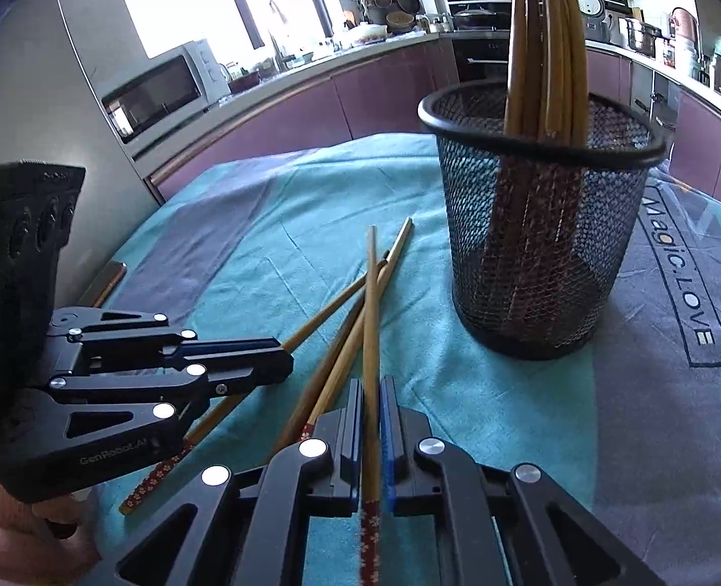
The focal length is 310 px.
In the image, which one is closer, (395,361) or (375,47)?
(395,361)

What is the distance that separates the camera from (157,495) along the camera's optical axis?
4.62 inches

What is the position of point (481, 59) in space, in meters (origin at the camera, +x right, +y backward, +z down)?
(0.838, -1.651, -1.690)

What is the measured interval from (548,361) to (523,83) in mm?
126

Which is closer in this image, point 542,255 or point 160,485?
point 542,255

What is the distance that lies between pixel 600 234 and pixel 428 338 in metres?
0.093

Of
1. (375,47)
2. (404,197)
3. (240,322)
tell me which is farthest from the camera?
(375,47)

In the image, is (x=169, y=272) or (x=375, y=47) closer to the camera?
(x=169, y=272)

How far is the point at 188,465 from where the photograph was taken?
0.423 feet

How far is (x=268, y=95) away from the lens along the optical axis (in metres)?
0.722

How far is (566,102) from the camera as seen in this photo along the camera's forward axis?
9.0 centimetres

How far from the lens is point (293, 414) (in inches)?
5.09

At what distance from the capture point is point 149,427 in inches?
2.62

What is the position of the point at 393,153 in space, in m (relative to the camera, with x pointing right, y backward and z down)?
(0.030, -0.276, -0.133)

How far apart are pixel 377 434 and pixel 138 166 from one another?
0.688 m

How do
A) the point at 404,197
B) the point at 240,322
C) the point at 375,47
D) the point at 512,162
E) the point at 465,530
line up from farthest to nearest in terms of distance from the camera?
the point at 375,47, the point at 404,197, the point at 240,322, the point at 512,162, the point at 465,530

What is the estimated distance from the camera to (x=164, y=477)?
0.124 metres

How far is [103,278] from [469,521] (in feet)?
1.528

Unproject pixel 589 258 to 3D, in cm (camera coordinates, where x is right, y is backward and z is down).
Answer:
(7.5, -8.2, -1.3)

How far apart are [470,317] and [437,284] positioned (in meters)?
0.036

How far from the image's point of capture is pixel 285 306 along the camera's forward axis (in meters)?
0.190

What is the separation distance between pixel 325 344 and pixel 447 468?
107 mm

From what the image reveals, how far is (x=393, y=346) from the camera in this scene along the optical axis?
15.0cm
